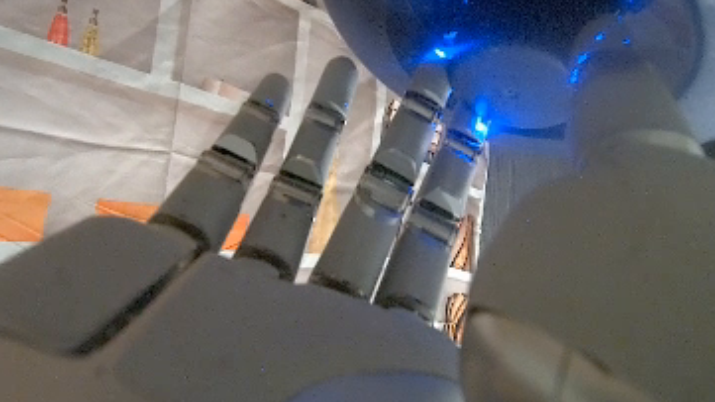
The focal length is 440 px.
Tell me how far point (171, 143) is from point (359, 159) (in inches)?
10.90

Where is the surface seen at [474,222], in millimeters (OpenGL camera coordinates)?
(244, -40, -920)

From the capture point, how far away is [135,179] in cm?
43.9

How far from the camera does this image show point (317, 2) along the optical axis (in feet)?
1.974

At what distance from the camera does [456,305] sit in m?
0.879

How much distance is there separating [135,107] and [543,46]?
42.2cm

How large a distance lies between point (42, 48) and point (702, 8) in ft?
1.498

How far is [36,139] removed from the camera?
1.248 feet

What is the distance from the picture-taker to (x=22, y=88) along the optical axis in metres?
0.373

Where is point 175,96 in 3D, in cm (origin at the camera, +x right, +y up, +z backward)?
(-19.0, 10.3, -46.4)

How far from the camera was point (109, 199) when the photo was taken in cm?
42.3

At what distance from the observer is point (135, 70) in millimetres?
437

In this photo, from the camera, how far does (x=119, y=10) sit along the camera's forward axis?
16.77 inches

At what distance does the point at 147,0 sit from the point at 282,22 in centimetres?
16.4

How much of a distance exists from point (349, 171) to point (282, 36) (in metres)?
0.195

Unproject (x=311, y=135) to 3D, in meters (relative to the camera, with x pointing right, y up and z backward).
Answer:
(-0.013, 0.018, -0.131)

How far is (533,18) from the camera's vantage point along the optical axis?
0.111 m

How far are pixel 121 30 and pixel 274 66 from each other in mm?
174
